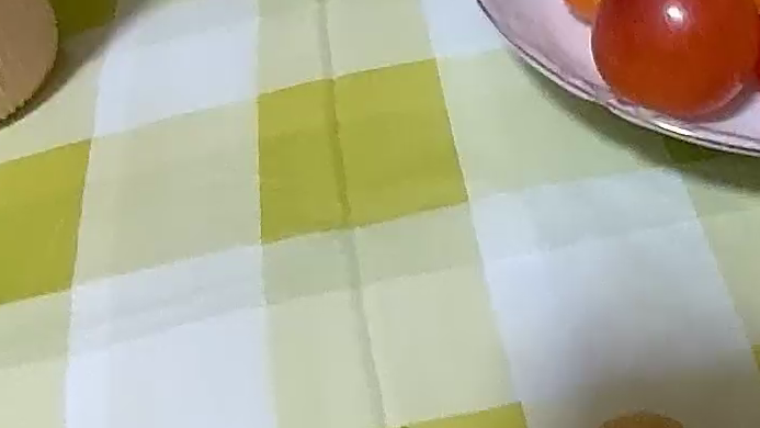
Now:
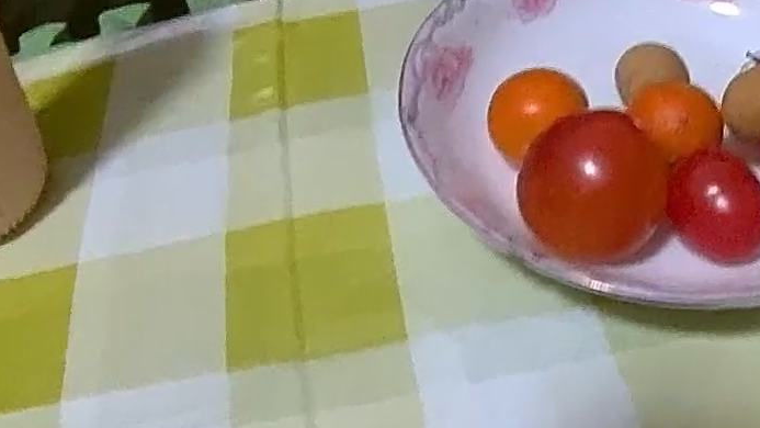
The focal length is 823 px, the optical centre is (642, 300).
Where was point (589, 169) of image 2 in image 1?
[675, 14]
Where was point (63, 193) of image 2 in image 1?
[74, 68]
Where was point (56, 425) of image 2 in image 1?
[66, 315]
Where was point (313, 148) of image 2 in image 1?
[353, 8]
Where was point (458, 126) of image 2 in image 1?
out of view
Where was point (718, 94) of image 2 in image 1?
out of view
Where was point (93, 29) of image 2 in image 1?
out of view
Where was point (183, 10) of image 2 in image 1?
out of view
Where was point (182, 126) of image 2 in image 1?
out of view
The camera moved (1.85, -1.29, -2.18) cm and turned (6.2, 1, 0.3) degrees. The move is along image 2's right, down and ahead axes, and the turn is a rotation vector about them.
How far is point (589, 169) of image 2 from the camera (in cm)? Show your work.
Match in image 1: (675, 14)
Lens distortion: too large to triangulate
Depth ≈ 21.4 cm
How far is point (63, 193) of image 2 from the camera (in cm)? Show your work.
Match in image 1: (74, 68)
Lens distortion: too large to triangulate
Depth ≈ 23.8 cm
